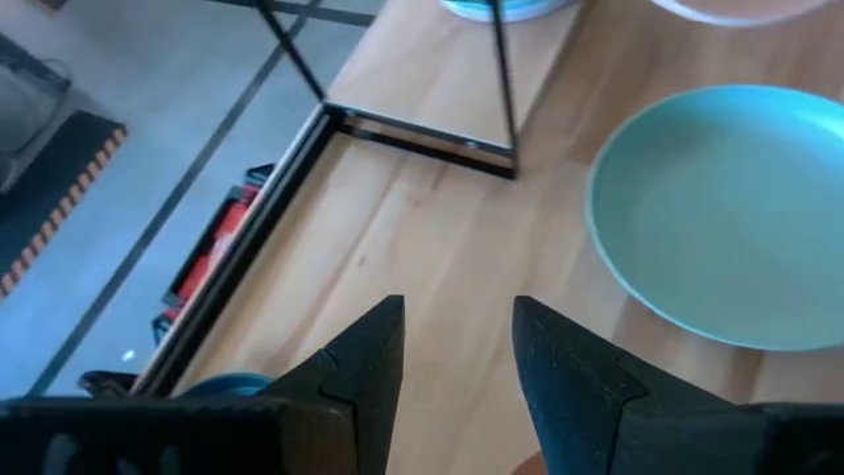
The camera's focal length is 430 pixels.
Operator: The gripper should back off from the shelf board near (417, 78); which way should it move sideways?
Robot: right
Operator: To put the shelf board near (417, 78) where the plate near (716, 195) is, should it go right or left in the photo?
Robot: right
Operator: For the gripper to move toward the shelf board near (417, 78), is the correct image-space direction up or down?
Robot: up
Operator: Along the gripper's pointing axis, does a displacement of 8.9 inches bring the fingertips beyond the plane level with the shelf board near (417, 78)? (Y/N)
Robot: N
